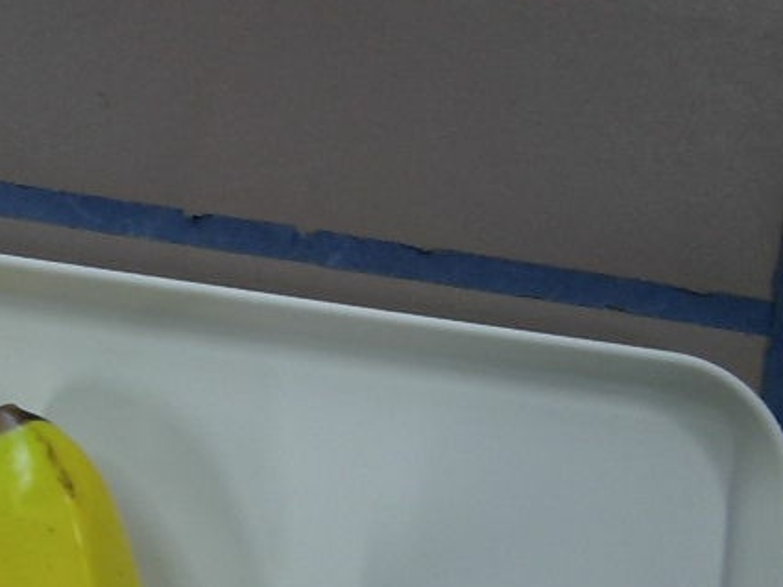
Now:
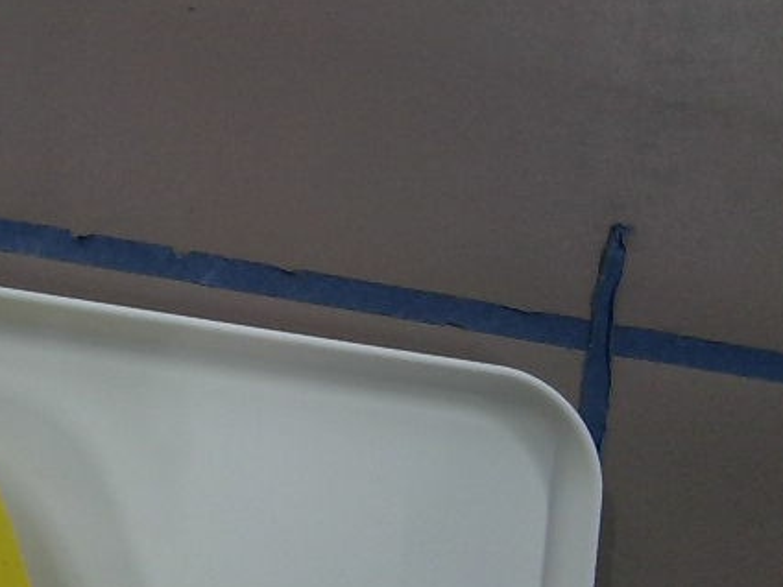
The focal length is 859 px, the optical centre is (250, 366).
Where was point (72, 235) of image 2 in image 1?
[187, 215]
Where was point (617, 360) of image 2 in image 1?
out of view
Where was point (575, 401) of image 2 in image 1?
[759, 393]
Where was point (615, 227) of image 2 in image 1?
out of view
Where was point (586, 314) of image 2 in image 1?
[767, 294]
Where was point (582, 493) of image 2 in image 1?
[772, 501]
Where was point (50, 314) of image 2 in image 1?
[163, 300]
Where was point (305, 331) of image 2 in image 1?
[444, 317]
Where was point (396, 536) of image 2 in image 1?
[552, 548]
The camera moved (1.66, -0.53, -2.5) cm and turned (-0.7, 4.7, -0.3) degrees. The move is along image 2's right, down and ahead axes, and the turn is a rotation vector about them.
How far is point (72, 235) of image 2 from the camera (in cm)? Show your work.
Same point in image 1: (187, 215)
Lens distortion: small
With the camera's turn undone = (187, 215) rotated by (0.7, -4.7, 0.3) degrees = (116, 202)
Parallax in x = 116 - 72 = 44 px
Pixels from centre = 116 - 250 = -134 px
Depth = (focal length × move right - pixels from centre × move ahead) / parallax = (859 × 1.66 - (-134) × (-2.5)) / 44 = (1425.94 - 335) / 44 = 1090.94 / 44 = 24.8 cm
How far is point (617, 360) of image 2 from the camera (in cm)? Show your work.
Same point in image 1: out of view, so can't triangulate
Depth by eye ≈ 27.0 cm
